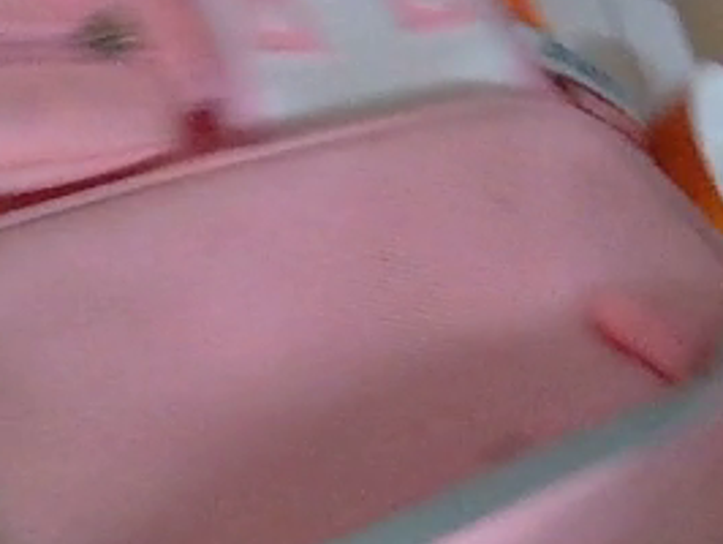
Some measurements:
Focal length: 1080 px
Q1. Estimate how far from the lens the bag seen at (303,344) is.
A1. 9.5 inches.

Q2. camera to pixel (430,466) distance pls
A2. 9.0 inches.

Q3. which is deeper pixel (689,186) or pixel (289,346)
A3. Pixel (689,186).

